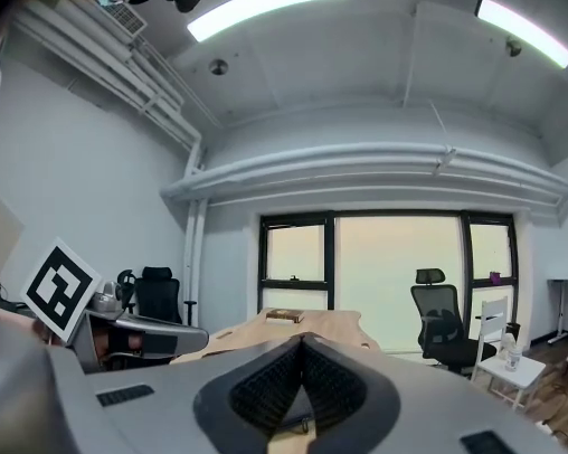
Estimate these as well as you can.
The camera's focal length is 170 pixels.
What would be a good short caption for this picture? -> Gripper's view of a room with chairs and windows
If I'm looking through this camera, how far away is the spot at (277, 299)? Answer in centimeters. -> 194cm
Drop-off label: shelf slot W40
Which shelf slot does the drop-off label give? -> The label gives shelf slot W40.
Which one is farther, camera-wise: the spot at (295, 130) or the table located at (282, 325)? -> the spot at (295, 130)
depth from camera for the spot at (258, 327)
Answer in centimeters. -> 85cm
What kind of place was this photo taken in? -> An office or lab-like room
For this image, is the spot at (257, 217) less than 360cm away from the camera? -> yes
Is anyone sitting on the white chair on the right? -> No, nobody is sitting on the white chair.
